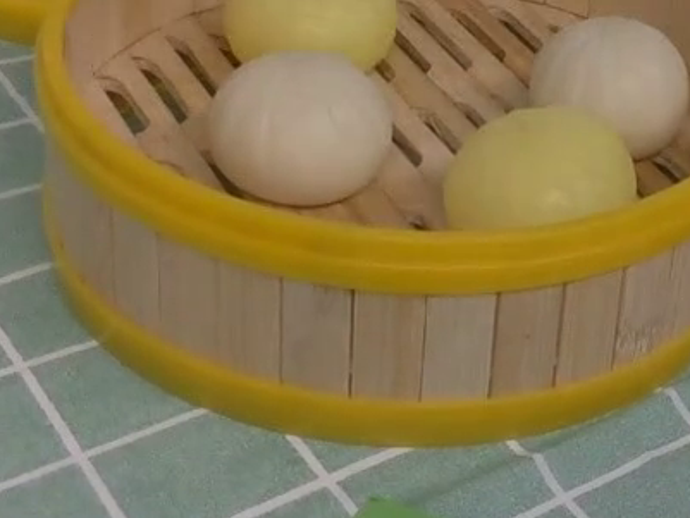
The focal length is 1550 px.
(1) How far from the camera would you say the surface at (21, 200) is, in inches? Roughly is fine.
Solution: 19 inches.
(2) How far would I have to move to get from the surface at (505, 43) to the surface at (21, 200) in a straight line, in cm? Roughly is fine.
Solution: 16 centimeters.
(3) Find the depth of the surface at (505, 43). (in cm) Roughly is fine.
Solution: 53 centimeters.
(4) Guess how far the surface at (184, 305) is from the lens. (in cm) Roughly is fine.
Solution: 41 centimeters.
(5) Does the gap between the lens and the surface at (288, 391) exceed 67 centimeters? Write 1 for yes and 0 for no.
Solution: 0
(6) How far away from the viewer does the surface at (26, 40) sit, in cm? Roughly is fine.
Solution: 56 centimeters.
